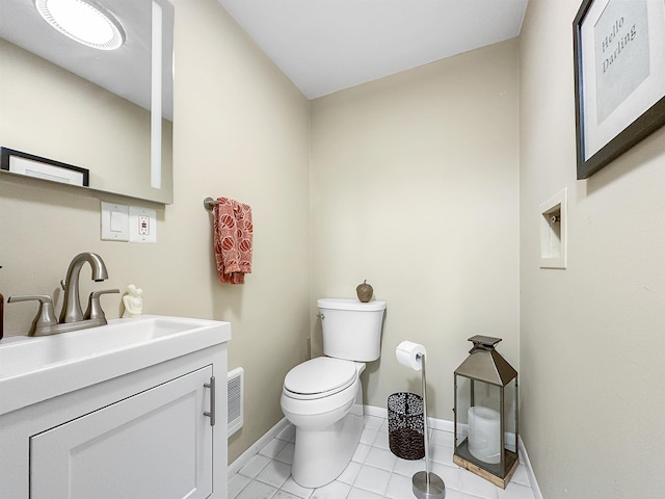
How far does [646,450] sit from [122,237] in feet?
4.80

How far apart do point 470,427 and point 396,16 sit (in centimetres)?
216

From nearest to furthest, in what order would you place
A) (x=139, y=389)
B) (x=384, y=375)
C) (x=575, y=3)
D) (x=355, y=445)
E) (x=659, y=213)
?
(x=659, y=213) → (x=139, y=389) → (x=575, y=3) → (x=355, y=445) → (x=384, y=375)

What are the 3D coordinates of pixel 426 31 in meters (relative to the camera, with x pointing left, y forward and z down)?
(-0.52, 1.60, -1.21)

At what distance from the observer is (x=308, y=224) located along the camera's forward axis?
2166 mm

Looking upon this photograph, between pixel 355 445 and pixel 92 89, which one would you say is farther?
pixel 355 445

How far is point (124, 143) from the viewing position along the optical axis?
1010 millimetres

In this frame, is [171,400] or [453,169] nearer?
[171,400]

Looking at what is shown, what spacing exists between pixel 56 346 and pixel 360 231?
161 centimetres

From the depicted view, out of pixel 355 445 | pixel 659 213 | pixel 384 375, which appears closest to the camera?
pixel 659 213

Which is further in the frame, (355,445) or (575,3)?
(355,445)

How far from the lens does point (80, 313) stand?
2.80ft

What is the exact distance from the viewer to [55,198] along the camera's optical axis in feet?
2.75

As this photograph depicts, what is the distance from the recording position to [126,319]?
966 mm

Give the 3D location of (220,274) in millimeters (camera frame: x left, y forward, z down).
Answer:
(527, 1351, 120)

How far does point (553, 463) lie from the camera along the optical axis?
1.04m

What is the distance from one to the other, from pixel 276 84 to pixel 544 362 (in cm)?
207

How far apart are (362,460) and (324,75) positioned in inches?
92.8

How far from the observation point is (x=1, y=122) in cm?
73

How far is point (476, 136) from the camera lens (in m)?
1.74

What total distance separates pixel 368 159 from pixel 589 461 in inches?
70.2

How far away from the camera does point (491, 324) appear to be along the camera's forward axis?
1677mm

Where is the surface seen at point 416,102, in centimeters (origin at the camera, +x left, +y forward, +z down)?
(-55, 189, -97)
